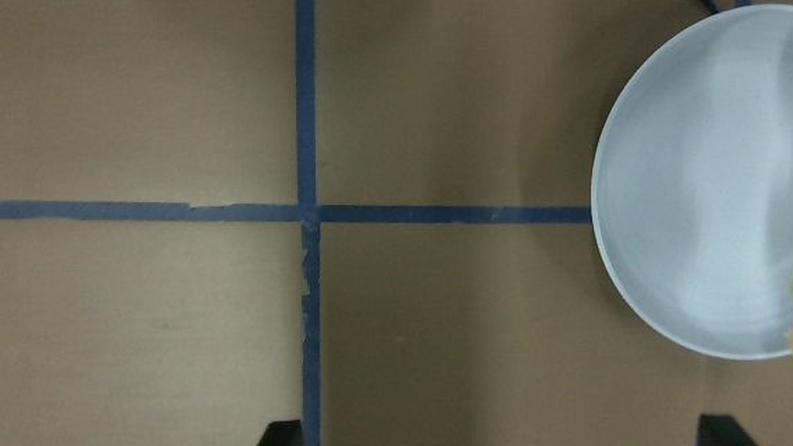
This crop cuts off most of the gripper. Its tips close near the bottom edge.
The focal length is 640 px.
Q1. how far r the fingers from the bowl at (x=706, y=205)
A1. 0.264 m

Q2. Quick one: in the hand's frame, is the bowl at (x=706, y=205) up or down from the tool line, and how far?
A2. up 0.030 m

